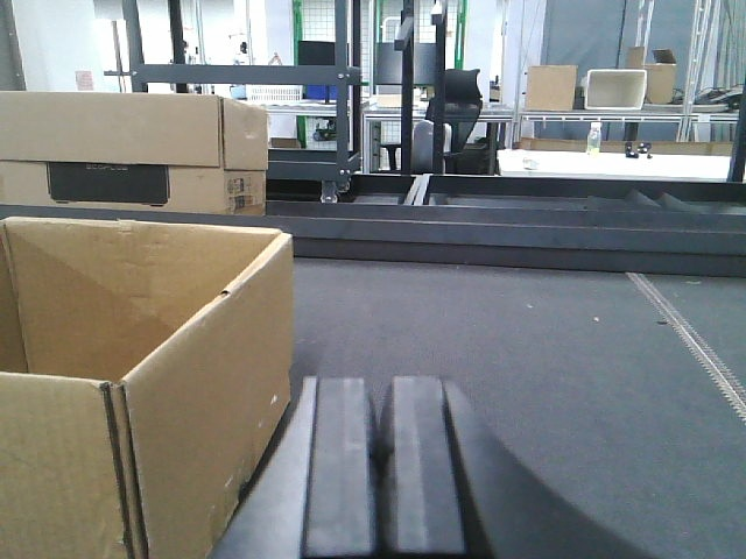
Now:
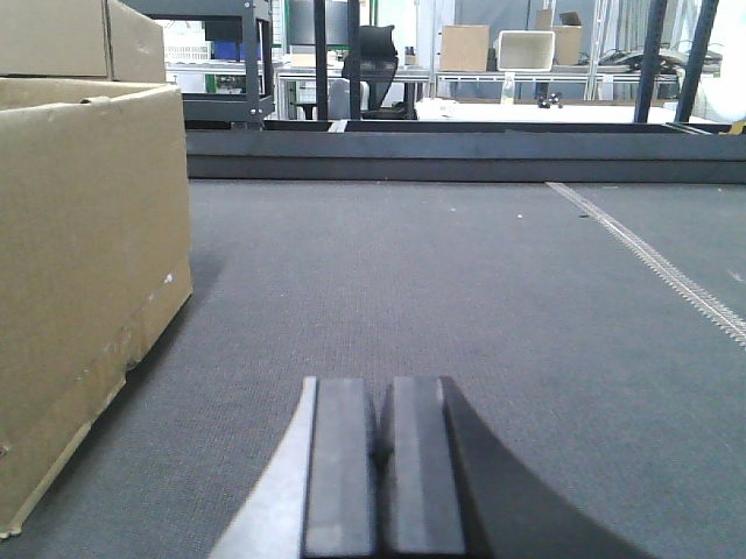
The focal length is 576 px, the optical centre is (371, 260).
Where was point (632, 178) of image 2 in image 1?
[717, 271]
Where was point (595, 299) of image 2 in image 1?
[664, 435]
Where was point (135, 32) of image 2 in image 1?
[244, 122]
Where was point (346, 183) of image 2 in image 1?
[428, 270]
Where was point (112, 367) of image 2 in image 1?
[230, 494]
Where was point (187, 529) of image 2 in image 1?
out of view
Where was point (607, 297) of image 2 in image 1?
[677, 433]
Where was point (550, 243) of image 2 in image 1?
[625, 358]
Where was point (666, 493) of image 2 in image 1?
out of view
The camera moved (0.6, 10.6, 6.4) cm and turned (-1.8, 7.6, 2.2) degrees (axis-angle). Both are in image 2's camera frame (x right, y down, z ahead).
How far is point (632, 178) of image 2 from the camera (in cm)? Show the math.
In image 1: (717, 271)
Lens distortion: small
Corrected for the turn = (717, 271) rotated by (1.8, -7.6, -2.2) degrees = (620, 242)
Parallax in y = 242 - 178 = 64 px
Pixels from centre = 242 - 260 = -18 px
Depth = (focal length * move down - pixels from centre * move ahead) / parallax = (576 * 10.6 - (-18) * 6.4) / 64 = (6105.6 - (-115.2)) / 64 = 6220.8 / 64 = 97.2 cm
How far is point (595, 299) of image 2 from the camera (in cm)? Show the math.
In image 1: (664, 435)
Lens distortion: small
Corrected for the turn = (664, 435) rotated by (1.8, -7.6, -2.2) degrees = (577, 397)
Parallax in y = 397 - 299 = 98 px
Pixels from centre = 397 - 260 = 137 px
Depth = (focal length * move down - pixels from centre * move ahead) / parallax = (576 * 10.6 - 137 * 6.4) / 98 = (6105.6 - 876.8) / 98 = 5228.8 / 98 = 53.4 cm
